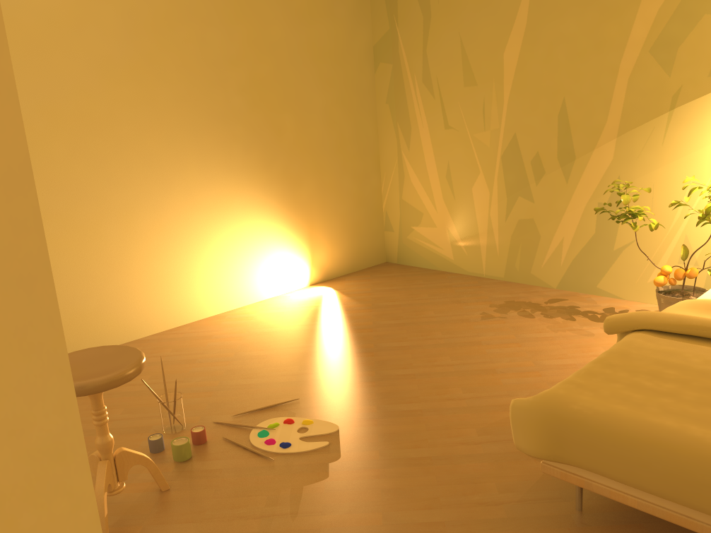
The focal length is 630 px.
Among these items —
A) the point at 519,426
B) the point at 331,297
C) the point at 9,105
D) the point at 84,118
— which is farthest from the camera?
the point at 331,297

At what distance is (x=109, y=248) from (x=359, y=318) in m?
1.59

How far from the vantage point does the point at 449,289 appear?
14.9 feet

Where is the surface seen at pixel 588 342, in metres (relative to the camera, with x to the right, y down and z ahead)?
(1.26, 0.41, 3.38)

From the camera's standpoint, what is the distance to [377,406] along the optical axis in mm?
2824

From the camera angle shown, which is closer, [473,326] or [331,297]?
[473,326]

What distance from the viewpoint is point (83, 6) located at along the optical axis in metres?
3.49

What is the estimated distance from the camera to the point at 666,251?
3774 mm

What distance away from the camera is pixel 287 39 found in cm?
448

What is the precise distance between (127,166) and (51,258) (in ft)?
2.29

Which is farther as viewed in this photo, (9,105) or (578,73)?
(578,73)

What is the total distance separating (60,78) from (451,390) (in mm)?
2684

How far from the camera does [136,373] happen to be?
2029 mm

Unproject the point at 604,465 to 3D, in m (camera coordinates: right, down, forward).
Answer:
(0.68, 0.55, 1.72)

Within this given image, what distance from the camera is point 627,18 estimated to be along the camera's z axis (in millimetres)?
3646

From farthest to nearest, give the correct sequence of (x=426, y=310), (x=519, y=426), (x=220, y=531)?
(x=426, y=310) > (x=220, y=531) > (x=519, y=426)

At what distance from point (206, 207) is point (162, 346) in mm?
983

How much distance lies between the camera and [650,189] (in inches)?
135

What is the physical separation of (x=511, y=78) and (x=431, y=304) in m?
1.63

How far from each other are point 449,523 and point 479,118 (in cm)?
319

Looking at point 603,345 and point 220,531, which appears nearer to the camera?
point 220,531

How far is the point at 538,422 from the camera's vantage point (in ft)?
6.06

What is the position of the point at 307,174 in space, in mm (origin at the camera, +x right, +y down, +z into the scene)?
(-362, -703, 4763)
